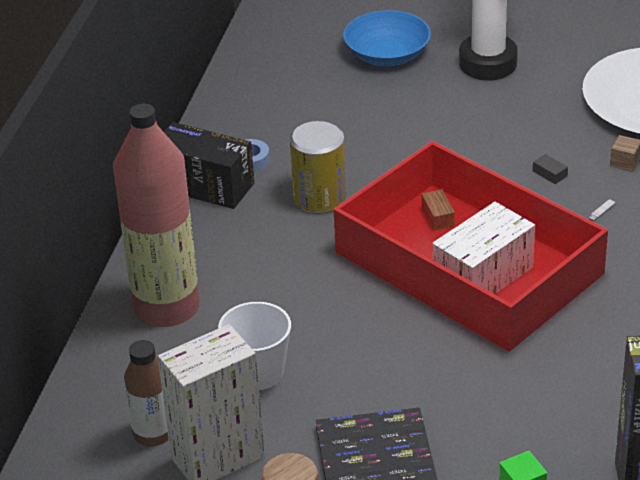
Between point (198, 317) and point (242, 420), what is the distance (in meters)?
0.28

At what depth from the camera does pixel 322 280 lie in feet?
7.77

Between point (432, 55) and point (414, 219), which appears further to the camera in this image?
point (432, 55)

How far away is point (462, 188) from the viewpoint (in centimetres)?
246.8

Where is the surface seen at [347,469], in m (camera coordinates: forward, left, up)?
(2.086, -0.032, -0.268)

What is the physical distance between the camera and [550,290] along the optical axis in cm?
225.9

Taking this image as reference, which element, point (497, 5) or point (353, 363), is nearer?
point (353, 363)

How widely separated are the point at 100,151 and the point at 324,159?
341 millimetres

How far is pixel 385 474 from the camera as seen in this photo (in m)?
2.08

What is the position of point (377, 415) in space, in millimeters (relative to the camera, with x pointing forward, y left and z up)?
(2152, -69, -212)

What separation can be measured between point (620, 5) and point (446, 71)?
13.20 inches

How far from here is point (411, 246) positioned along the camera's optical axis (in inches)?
94.88

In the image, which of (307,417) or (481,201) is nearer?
(307,417)

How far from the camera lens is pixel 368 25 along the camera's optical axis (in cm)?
280.1

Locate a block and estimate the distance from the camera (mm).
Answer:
(438, 210), 2426 mm

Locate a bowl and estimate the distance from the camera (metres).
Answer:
(387,37), 2.803 metres

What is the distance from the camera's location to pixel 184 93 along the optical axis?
2904 mm

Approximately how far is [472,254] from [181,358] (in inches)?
17.88

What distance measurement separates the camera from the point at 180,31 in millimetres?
2842
